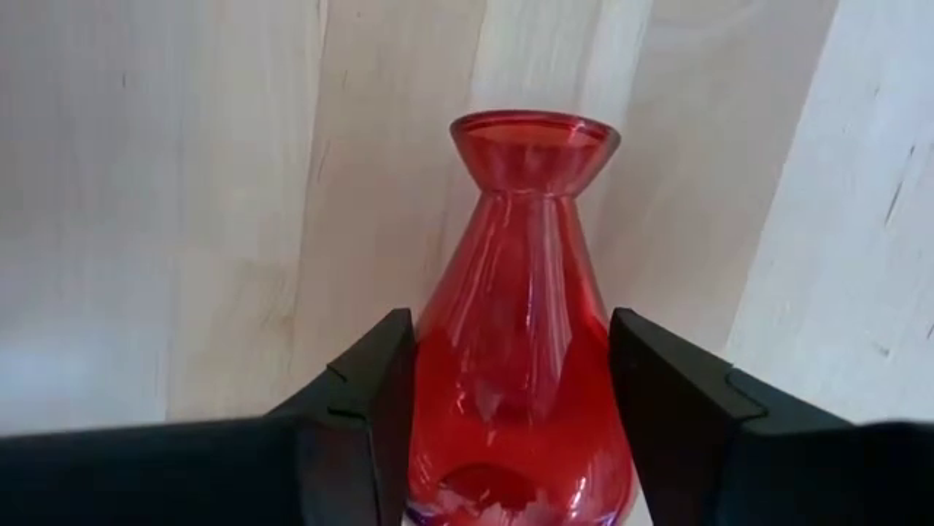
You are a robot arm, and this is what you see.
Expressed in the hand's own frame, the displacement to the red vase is 0.0 inches to the right, 0.7 inches down and 0.7 inches back.
